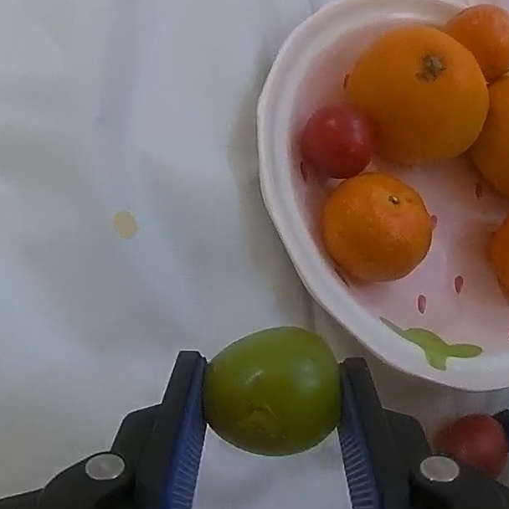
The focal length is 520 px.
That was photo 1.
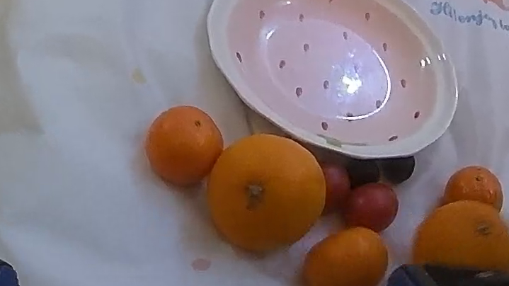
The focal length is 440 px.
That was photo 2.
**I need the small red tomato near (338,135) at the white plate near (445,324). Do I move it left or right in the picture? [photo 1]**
right

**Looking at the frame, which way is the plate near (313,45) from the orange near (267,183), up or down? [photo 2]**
up

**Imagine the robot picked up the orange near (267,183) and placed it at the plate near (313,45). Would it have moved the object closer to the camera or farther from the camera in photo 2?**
farther

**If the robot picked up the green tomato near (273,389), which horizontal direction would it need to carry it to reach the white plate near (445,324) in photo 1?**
right

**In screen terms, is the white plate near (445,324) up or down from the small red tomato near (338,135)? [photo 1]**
down

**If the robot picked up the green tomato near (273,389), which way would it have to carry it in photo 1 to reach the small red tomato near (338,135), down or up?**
up

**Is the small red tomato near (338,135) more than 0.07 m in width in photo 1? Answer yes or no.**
no

